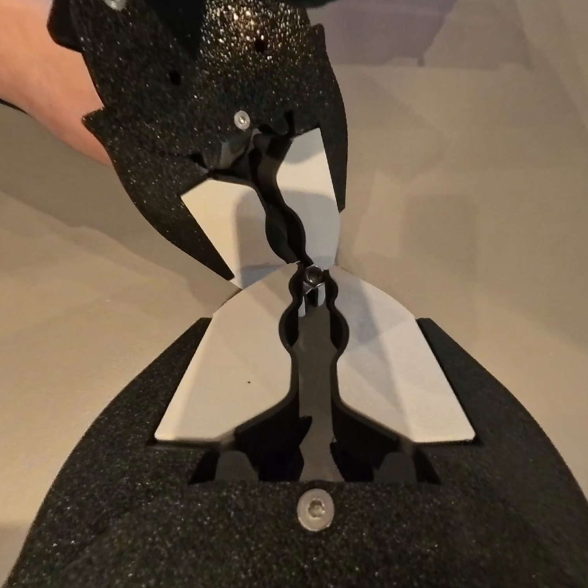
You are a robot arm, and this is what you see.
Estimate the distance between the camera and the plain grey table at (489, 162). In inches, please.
approx. 9.0 inches
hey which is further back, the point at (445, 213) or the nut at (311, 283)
the point at (445, 213)
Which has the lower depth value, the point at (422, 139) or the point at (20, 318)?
the point at (20, 318)
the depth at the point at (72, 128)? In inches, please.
approx. 5.2 inches
